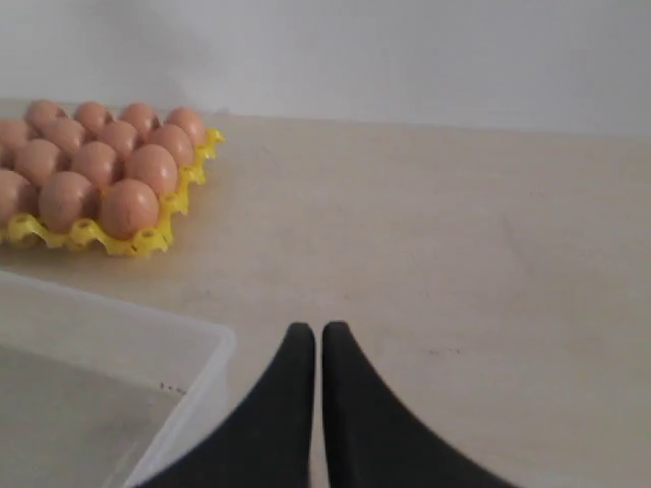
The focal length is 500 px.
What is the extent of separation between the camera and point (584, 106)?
24.76 inches

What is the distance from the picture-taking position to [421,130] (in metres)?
0.665

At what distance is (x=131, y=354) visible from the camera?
1.052 ft

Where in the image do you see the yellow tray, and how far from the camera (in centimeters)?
[133,240], 39.8 centimeters

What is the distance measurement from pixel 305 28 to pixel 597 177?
1.248 feet

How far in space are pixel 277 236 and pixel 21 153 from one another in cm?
22.4

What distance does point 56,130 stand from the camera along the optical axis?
46.4cm

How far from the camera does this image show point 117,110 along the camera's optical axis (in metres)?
0.691

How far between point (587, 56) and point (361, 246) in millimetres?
382

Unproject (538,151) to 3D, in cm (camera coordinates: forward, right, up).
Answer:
(61.7, 26.2, 8.7)

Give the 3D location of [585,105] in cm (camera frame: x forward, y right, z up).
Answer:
(62.9, 32.5, 14.6)

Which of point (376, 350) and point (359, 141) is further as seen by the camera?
point (359, 141)

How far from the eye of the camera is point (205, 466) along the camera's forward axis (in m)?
0.065

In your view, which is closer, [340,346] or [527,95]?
[340,346]

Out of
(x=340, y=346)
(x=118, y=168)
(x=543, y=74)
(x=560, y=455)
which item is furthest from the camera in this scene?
(x=543, y=74)

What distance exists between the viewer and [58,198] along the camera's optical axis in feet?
1.254

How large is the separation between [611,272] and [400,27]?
1.182 ft

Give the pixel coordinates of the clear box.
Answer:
(198, 377)

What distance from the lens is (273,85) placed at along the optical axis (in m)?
0.662
